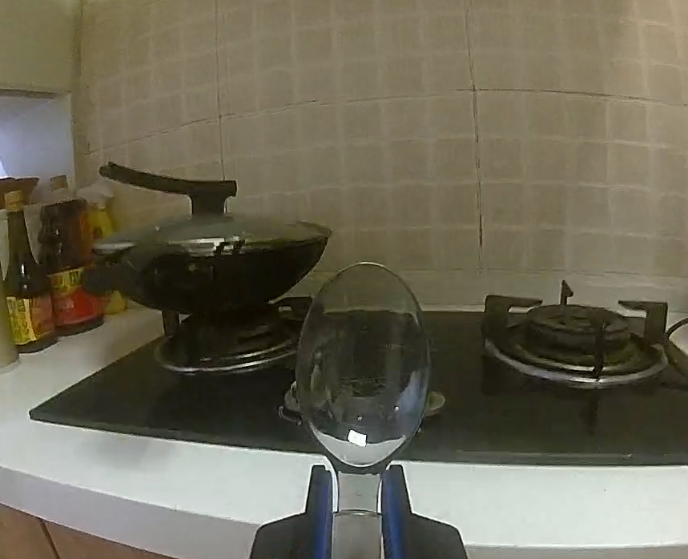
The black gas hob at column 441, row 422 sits 39 centimetres from the camera.
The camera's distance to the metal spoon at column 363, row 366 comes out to 14 centimetres.
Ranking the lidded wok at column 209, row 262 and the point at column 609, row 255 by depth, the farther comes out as the point at column 609, row 255.
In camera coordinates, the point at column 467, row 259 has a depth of 83 centimetres.
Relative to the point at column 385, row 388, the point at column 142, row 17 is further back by 75 centimetres.
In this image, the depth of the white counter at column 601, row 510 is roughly 26 centimetres.
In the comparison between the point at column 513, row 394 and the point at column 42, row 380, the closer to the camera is the point at column 513, row 394.
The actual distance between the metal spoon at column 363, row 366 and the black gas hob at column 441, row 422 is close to 27 centimetres.
